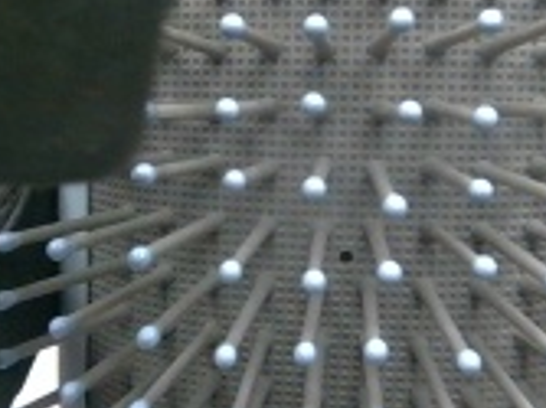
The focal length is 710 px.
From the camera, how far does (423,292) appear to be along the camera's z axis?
81 millimetres

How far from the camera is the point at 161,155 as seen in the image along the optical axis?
0.079m

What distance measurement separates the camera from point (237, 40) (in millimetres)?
73

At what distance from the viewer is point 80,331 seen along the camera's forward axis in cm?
8.1

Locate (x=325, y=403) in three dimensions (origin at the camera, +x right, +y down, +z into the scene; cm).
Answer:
(0.6, 2.3, 8.6)

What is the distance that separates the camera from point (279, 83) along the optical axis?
7.9cm

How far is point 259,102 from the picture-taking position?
7.7 centimetres

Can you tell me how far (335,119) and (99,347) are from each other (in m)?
0.040

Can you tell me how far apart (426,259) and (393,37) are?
0.087 ft

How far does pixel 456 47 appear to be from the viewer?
7.8 centimetres

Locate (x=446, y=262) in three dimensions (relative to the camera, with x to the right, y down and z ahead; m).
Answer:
(0.020, 0.007, 0.083)

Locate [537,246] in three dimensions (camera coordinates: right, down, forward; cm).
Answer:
(3.1, 0.5, 8.4)

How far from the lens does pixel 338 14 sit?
0.252 ft

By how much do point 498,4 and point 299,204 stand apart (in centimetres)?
3.2

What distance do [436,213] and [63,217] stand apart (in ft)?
0.141

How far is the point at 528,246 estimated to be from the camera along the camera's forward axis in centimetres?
8.4

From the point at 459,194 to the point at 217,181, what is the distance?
0.028 meters
